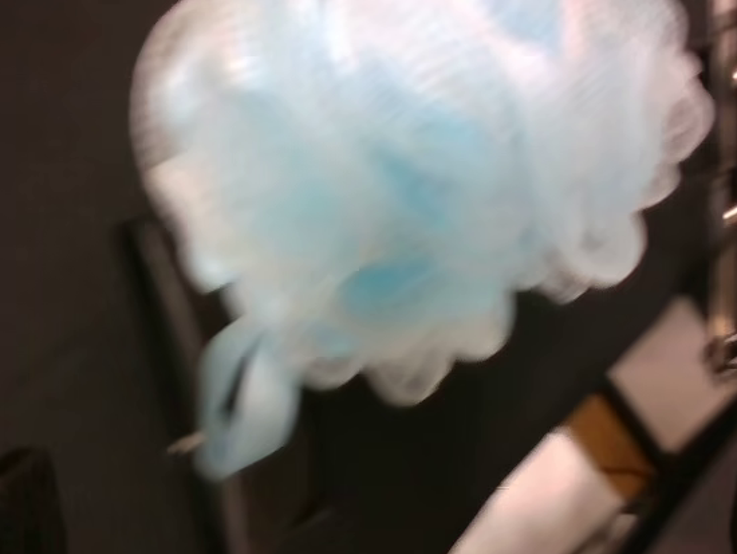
What's farther from the viewpoint: the surface at (265, 531) or the surface at (528, 368)?
Answer: the surface at (528, 368)
Range to the surface at (211, 294) in m?
Answer: 0.40 meters
the camera and the surface at (437, 499) more than 0.2 meters apart? Yes or no?
Answer: yes
Does the surface at (535, 440) lie farther from the camera than the surface at (110, 39)? Yes or no?
Answer: yes
How far back from the lens is the surface at (114, 409) in m?
Answer: 0.38 meters
